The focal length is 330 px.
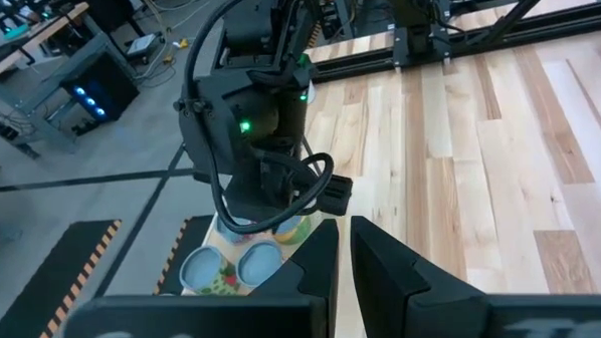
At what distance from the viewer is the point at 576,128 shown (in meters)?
0.497

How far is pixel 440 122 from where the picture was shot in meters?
0.608

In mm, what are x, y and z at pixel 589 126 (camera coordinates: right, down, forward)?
(454, -66, 491)

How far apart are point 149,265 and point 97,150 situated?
1600mm

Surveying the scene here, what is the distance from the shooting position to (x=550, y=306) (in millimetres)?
34

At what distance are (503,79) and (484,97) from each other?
0.060 m

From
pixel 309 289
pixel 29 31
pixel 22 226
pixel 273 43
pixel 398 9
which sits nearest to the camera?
pixel 309 289

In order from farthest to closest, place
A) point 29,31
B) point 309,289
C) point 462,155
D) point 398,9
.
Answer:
point 29,31, point 398,9, point 462,155, point 309,289

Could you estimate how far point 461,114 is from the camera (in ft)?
1.977

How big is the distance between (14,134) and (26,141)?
13.1cm

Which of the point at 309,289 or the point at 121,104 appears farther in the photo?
the point at 121,104

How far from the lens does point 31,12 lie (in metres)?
3.111

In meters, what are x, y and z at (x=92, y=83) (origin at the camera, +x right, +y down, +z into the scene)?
(-1.875, -0.772, 2.999)

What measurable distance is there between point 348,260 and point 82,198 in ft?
8.340

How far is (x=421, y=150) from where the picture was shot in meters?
0.581

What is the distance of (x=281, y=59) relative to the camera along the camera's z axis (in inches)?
11.09

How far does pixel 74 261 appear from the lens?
190.7 cm

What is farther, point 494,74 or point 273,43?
point 494,74

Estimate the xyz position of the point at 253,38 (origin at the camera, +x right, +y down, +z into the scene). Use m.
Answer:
(-0.041, -0.117, 0.294)

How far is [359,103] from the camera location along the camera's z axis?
0.732 m

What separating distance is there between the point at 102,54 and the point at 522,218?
361.3 centimetres

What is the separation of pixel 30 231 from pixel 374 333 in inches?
118.65

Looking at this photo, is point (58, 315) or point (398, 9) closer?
point (398, 9)
